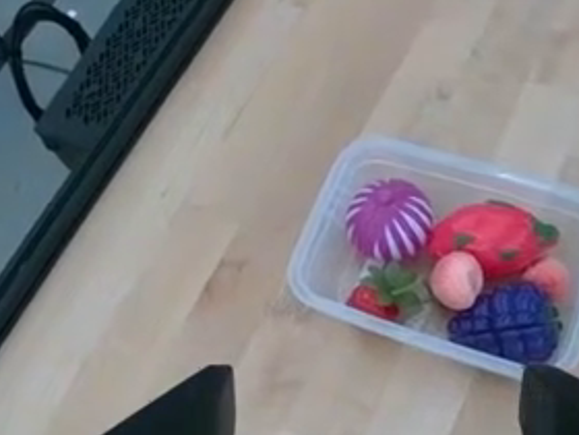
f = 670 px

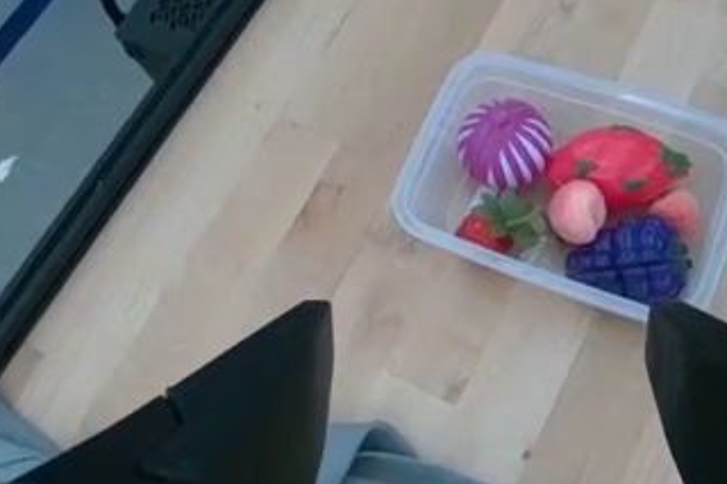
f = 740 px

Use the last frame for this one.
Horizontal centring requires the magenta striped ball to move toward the left.
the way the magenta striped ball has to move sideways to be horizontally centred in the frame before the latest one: left.
